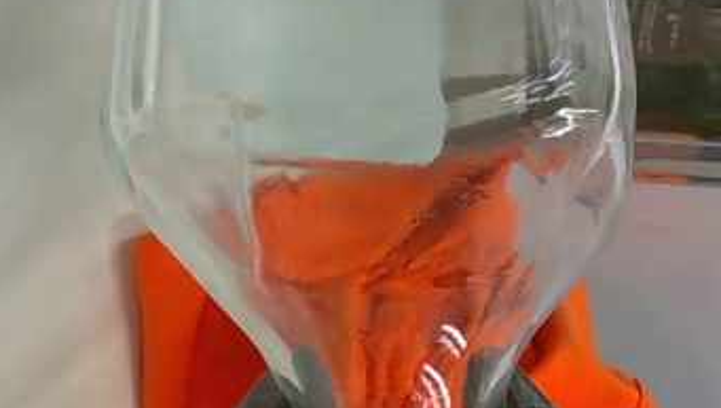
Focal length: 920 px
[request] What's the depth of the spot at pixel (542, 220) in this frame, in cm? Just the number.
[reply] 11.8
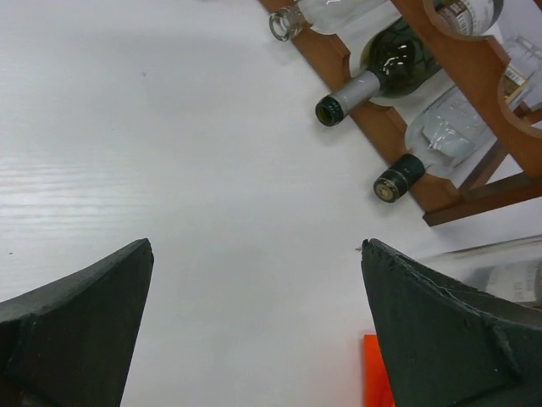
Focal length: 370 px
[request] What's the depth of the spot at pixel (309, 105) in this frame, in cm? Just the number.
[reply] 38.9
